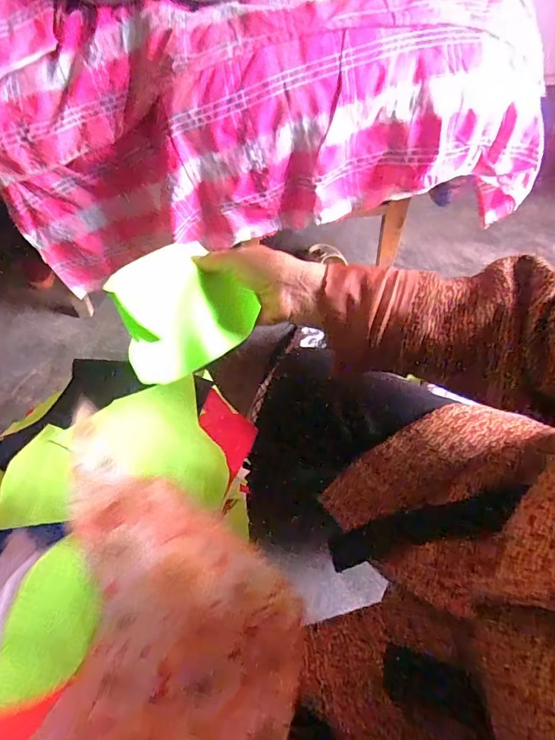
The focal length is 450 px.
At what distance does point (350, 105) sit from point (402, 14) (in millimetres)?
146

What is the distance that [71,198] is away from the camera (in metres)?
0.859

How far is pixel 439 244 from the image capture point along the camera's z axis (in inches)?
48.64

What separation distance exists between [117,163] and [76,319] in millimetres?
470

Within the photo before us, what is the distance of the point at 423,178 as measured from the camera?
77.0cm

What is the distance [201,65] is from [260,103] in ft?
0.373

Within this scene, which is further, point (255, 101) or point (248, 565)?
point (255, 101)

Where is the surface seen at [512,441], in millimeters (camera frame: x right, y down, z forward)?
(230, 69, 472)

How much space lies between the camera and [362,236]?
3.821 feet

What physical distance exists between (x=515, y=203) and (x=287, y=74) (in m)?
0.519

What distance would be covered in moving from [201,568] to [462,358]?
0.866ft

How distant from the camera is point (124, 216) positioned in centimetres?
91.0

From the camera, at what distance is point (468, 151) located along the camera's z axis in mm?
781

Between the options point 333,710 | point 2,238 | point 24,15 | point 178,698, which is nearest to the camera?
point 178,698

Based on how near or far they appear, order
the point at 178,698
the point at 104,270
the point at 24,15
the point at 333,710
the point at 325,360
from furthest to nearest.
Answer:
1. the point at 104,270
2. the point at 24,15
3. the point at 325,360
4. the point at 333,710
5. the point at 178,698

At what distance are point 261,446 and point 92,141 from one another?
63.3 centimetres

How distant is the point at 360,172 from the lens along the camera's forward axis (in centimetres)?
79.5

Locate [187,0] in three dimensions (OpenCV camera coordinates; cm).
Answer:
(-14.5, -59.2, 68.2)

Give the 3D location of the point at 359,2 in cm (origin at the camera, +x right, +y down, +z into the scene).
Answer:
(12.1, -55.8, 66.9)

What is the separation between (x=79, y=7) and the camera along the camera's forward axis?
686 mm

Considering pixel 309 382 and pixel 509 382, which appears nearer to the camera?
pixel 509 382

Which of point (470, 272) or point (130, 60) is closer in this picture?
point (130, 60)

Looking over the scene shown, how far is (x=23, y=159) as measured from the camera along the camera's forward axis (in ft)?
2.517
